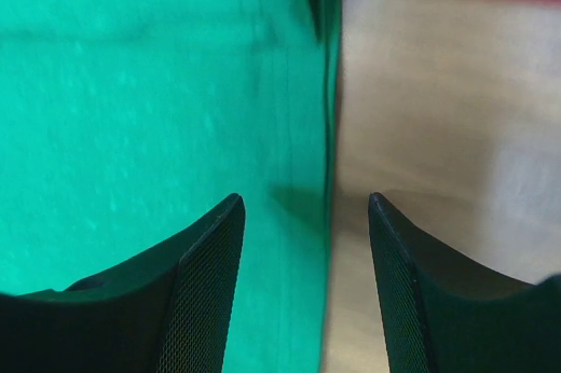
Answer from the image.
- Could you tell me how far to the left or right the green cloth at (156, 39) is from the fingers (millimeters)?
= left by 52
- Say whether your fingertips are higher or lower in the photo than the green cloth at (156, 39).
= lower
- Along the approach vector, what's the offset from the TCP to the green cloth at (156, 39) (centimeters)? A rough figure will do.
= 5
